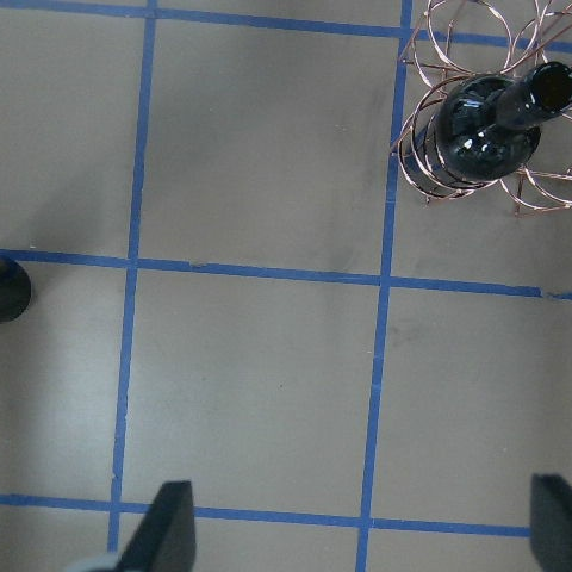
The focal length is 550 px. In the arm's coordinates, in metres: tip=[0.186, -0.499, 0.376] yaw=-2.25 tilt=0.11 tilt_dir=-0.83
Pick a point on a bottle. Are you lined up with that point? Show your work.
Bottle: pixel (479, 136)
Going straight down, the gripper lands at: (325, 352)
Gap right in the picture ≈ 0.098 m
Gap up in the picture ≈ 0.156 m
Picture right, in the arm's axes = (cos(yaw), sin(yaw)) = (cos(-2.25), sin(-2.25)) = (-0.628, -0.778)
Picture up, in the arm's axes = (-sin(yaw), cos(yaw)) = (0.778, -0.628)
Move = gap right · picture right + gap up · picture up = 0.098 · (-0.628, -0.778) + 0.156 · (0.778, -0.628) = (0.060, -0.174) m
Target = tip + move = (0.186, -0.499) + (0.060, -0.174) = (0.246, -0.673) m
Length of the move = √(0.060² + (-0.174)²) = 0.184 m
Lined up (within 0.02 m)? 0.184 ≥ 0.02, so no
